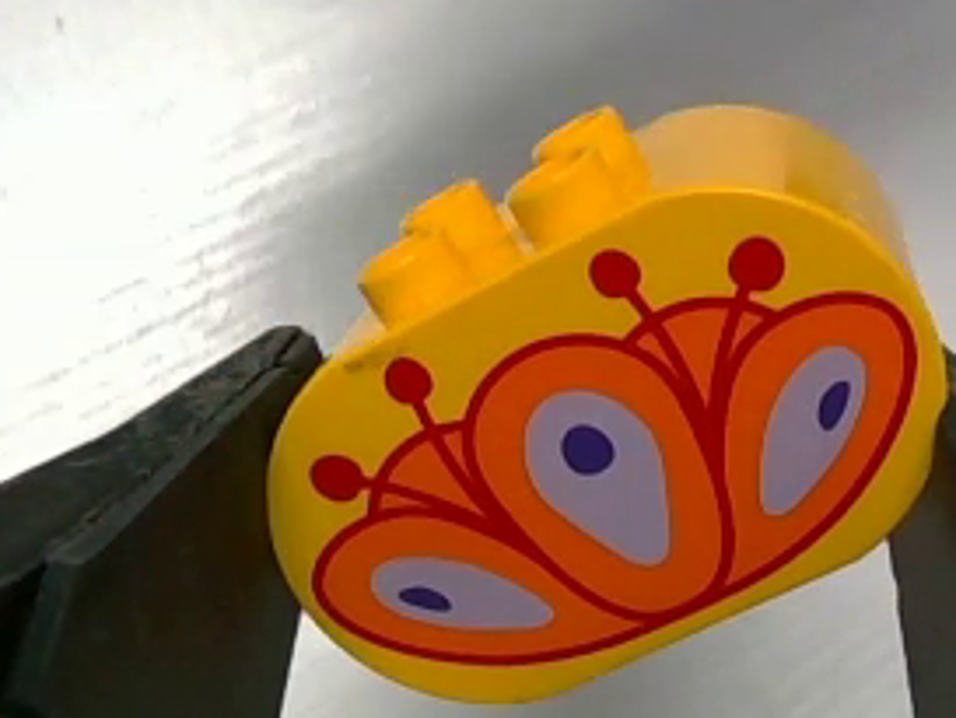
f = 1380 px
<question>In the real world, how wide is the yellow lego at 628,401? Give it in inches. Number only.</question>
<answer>2.4</answer>
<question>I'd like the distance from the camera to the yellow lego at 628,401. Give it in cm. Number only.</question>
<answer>11.8</answer>
